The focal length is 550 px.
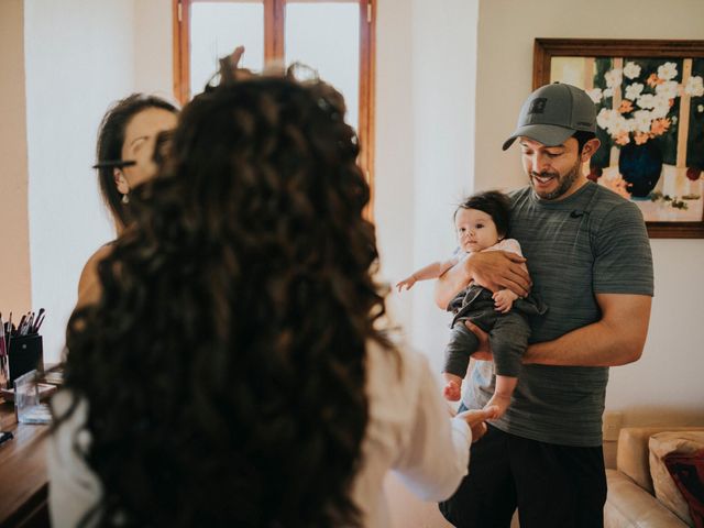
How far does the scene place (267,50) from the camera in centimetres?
370

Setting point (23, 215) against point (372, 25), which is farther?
point (372, 25)

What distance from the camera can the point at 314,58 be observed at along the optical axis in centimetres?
376

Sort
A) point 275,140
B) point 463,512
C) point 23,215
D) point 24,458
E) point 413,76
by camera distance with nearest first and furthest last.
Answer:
point 275,140, point 24,458, point 463,512, point 23,215, point 413,76

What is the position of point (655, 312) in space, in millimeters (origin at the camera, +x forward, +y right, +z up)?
(2494, 1380, -223)

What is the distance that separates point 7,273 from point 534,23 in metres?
2.44

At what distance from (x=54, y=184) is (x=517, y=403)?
213 centimetres

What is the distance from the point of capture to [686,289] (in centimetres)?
249

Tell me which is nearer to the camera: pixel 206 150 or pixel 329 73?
pixel 206 150

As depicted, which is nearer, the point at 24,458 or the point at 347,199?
the point at 347,199

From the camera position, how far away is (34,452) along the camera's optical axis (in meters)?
1.28

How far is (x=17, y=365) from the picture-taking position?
1.72 meters

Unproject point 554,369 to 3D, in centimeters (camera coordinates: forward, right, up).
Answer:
(160, 59, -31)

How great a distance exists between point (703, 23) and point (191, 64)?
2930 mm

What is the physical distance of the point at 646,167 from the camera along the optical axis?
2.40m

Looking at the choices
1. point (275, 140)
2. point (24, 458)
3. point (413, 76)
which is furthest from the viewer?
point (413, 76)

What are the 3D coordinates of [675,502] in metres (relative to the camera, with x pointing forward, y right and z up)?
(2.02, 1.19, -0.88)

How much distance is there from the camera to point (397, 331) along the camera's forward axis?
80 cm

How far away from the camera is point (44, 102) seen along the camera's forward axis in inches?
91.0

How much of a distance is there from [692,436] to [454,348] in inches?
48.5

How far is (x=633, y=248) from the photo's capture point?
4.87ft

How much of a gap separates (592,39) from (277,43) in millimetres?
2108

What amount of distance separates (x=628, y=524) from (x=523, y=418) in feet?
2.70
